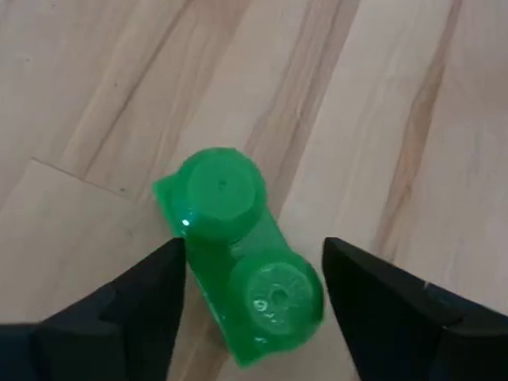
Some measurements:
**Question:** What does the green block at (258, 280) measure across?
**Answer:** 0.029 m

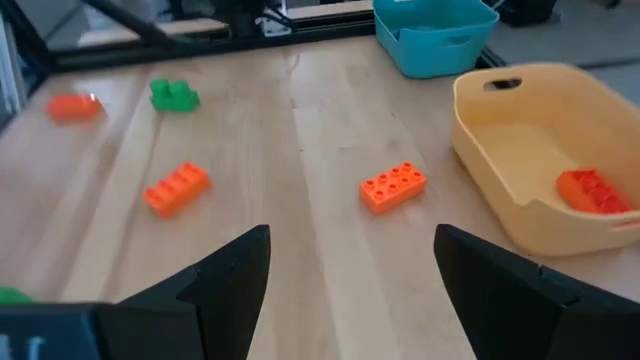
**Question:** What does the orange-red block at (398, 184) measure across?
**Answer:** 0.034 m

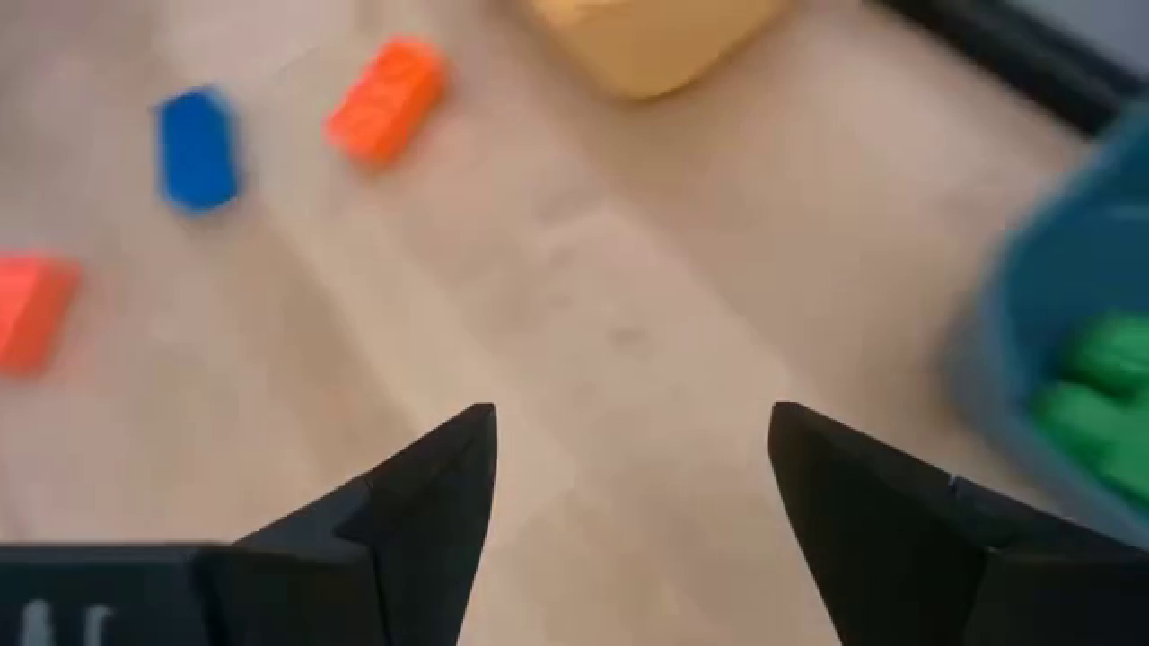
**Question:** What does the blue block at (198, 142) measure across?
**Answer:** 0.038 m

